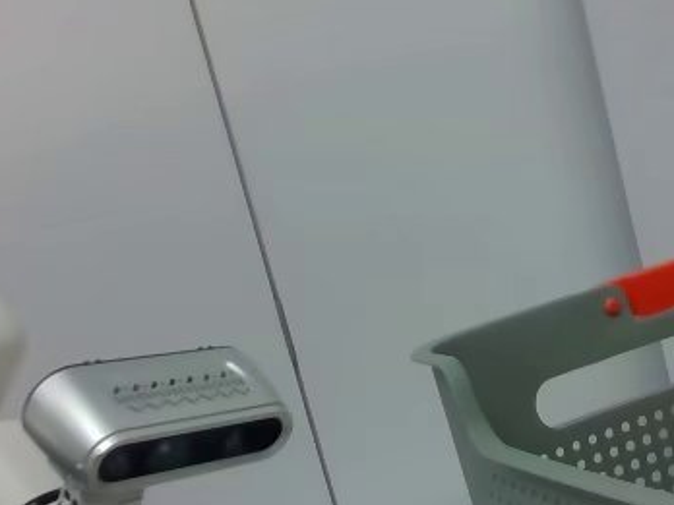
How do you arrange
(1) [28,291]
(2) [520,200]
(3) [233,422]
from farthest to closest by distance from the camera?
(2) [520,200], (1) [28,291], (3) [233,422]

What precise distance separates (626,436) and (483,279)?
317 millimetres

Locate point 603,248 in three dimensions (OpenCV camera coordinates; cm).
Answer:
(21.4, -0.3, 94.1)

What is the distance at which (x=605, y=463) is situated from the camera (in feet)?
1.970

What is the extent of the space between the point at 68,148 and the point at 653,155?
1.376 feet

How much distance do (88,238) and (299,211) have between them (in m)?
0.152

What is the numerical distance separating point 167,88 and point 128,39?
4.0 centimetres

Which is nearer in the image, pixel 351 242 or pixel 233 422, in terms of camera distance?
pixel 233 422

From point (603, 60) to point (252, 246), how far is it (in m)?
0.303

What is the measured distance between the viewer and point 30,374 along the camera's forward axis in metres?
0.802

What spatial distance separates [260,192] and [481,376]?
12.67 inches

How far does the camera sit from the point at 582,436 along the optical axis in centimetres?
59.8

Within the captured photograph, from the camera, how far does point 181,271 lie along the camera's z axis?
83.4 cm

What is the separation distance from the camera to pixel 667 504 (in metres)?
0.359

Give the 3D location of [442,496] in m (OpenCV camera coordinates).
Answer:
(0.082, 0.191, 0.903)

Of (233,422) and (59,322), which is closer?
(233,422)

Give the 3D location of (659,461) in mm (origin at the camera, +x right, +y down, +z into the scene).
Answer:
(170, 110, 608)

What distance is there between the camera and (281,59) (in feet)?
2.800

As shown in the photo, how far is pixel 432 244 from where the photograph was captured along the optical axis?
896 mm

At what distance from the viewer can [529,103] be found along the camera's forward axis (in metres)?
0.917

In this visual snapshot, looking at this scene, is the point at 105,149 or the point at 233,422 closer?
the point at 233,422

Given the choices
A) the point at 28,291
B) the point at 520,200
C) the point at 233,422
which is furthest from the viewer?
the point at 520,200

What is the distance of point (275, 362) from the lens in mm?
859
